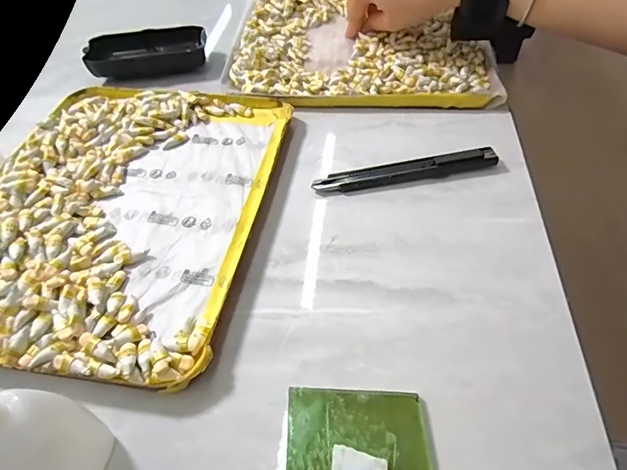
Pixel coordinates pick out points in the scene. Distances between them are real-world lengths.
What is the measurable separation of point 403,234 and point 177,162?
0.588 ft

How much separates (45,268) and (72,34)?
0.35m

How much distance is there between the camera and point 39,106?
1.265ft

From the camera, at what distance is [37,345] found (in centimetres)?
22.3

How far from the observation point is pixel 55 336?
227mm

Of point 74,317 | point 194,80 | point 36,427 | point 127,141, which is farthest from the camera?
point 194,80

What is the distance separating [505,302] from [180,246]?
201 millimetres

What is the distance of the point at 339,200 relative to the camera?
0.982 feet

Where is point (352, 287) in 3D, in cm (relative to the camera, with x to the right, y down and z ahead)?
(2.4, 3.1, 25.7)

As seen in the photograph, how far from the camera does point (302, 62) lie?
41.3 cm

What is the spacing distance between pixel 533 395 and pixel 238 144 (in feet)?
0.84

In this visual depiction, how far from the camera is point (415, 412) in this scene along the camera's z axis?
20.7cm

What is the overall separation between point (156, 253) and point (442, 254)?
18.2 cm

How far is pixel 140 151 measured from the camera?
13.24 inches

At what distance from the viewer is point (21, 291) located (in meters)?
0.24

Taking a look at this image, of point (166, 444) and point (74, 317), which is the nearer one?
point (166, 444)

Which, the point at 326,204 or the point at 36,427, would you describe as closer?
the point at 36,427

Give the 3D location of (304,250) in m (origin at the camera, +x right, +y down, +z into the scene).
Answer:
(-0.006, 0.010, 0.277)

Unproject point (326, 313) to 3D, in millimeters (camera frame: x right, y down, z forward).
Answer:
(7, 45, 247)

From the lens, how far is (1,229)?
0.27 metres

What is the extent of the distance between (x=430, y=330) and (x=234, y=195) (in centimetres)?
15.8

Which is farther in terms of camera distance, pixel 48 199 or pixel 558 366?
pixel 48 199

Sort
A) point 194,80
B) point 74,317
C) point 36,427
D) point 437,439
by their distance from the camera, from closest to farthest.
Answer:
point 36,427, point 437,439, point 74,317, point 194,80
